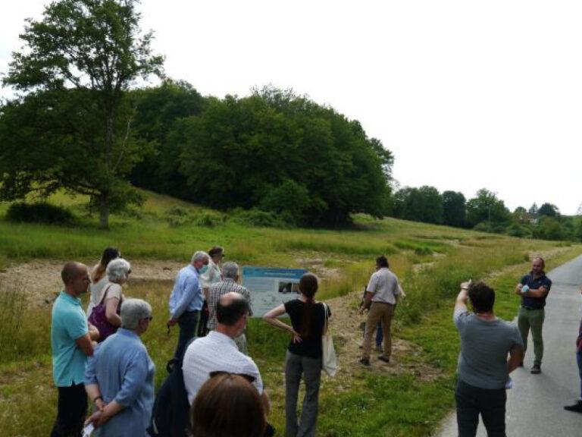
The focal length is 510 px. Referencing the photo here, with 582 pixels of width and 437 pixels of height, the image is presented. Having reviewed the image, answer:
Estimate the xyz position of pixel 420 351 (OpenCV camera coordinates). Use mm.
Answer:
(2641, 2703, 10398)

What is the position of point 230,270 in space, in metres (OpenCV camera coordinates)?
(-0.84, 0.73, 7.18)

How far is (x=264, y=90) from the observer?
249ft

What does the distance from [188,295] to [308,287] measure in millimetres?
2926

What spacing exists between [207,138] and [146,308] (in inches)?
2494

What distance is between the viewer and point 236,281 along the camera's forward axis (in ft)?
23.5

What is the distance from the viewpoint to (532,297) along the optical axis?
351 inches

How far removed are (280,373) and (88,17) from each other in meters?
28.4

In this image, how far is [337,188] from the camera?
66.2 meters

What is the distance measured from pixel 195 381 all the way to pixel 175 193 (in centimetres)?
7490

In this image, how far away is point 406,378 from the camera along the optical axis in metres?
8.45

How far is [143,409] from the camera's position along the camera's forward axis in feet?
12.7

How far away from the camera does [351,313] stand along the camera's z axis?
13.4 meters

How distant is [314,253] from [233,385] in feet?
105

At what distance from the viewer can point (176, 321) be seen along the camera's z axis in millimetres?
8070

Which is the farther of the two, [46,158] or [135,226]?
[135,226]

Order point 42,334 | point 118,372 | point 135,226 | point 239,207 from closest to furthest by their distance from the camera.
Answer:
point 118,372, point 42,334, point 135,226, point 239,207

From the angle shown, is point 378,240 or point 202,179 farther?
point 202,179

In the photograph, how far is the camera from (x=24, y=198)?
32219 millimetres

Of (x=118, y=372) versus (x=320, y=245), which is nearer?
(x=118, y=372)

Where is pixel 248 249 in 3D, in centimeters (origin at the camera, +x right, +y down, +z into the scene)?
(-241, 176, 2938)

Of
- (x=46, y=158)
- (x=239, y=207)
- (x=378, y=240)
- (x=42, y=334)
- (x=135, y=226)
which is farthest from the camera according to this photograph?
(x=239, y=207)

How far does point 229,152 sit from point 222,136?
211 cm
